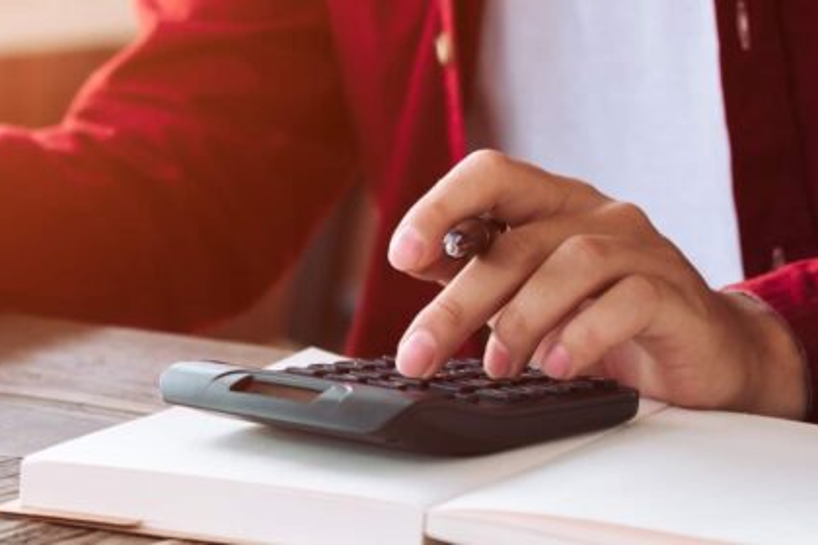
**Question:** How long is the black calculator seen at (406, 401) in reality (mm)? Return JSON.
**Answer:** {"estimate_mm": 170}

